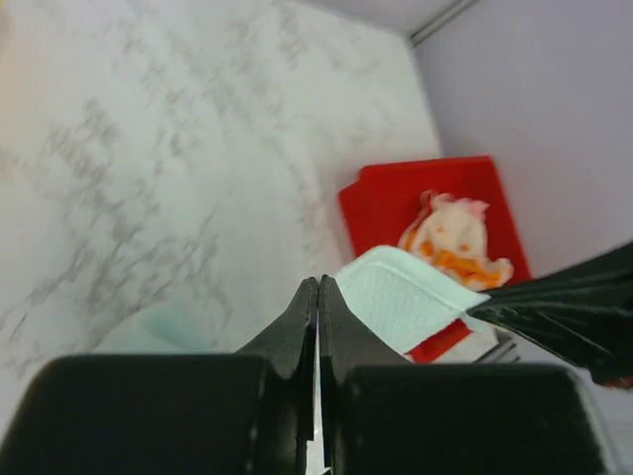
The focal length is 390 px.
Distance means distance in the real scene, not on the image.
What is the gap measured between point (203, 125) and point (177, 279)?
19.6 cm

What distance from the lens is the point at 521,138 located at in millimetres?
786

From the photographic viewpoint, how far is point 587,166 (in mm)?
713

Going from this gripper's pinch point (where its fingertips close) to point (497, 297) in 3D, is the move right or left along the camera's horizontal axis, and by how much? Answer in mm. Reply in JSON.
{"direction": "right", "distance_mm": 106}

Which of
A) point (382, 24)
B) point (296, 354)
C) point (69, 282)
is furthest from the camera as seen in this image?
point (382, 24)

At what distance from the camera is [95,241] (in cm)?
37.7

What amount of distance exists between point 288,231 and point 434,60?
62.1 cm

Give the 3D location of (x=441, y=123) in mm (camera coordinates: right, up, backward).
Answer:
(279, 271, -902)

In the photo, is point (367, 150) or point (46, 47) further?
point (367, 150)

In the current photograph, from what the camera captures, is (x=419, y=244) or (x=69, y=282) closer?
(x=69, y=282)

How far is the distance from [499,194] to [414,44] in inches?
16.06

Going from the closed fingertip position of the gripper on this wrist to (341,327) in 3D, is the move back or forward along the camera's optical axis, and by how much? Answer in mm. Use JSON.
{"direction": "back", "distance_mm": 53}

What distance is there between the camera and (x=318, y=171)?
59.1 centimetres

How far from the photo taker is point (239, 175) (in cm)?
50.0

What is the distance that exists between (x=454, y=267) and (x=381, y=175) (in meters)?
0.23

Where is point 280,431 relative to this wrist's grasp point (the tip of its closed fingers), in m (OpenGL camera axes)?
(-0.004, -0.007, 0.098)

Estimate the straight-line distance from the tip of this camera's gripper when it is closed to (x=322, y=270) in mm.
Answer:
404

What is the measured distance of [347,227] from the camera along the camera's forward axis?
0.60 meters

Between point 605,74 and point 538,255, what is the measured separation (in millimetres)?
350

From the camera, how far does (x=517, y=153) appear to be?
31.32 inches

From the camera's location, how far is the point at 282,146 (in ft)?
1.82

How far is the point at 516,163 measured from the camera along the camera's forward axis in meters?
0.80

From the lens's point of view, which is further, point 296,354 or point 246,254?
point 246,254

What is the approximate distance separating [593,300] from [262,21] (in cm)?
58.2

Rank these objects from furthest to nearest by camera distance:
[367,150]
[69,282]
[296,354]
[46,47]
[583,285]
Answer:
[367,150], [46,47], [69,282], [583,285], [296,354]

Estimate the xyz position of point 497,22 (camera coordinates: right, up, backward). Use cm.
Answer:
(35.6, 44.2, -78.2)

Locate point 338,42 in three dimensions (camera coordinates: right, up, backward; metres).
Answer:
(0.030, 0.356, -0.697)
